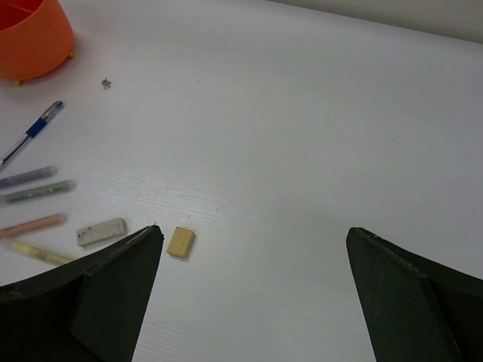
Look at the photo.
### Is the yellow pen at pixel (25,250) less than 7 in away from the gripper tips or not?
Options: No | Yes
No

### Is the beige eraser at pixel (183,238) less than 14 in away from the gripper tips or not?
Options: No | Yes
Yes

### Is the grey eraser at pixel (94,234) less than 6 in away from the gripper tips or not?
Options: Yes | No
No

